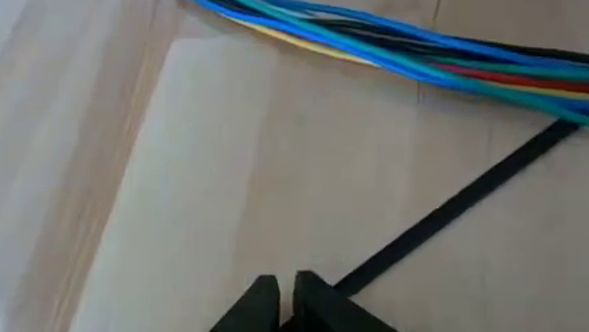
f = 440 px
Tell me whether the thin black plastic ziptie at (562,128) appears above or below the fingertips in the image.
Above
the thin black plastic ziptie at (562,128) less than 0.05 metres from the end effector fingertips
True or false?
False
